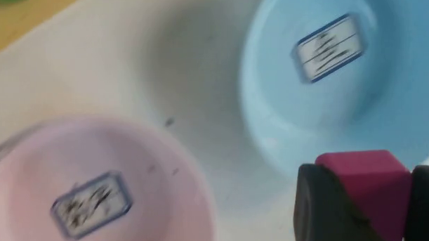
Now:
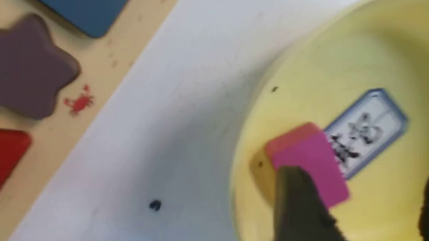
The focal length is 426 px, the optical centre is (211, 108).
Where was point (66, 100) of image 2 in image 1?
out of view
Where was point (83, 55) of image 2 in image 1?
out of view
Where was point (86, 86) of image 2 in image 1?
out of view
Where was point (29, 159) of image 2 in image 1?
out of view
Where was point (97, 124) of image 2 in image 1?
out of view
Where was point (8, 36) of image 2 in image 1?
out of view
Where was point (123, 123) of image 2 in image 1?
out of view
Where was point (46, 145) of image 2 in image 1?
out of view
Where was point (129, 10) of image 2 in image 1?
out of view
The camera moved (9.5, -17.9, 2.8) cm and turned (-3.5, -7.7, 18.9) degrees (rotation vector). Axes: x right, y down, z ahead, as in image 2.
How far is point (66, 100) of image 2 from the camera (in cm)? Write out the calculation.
Match in image 1: out of view, so can't triangulate
Estimated depth: about 17.0 cm
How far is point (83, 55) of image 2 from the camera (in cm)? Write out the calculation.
Match in image 1: out of view, so can't triangulate
Estimated depth: about 16.6 cm
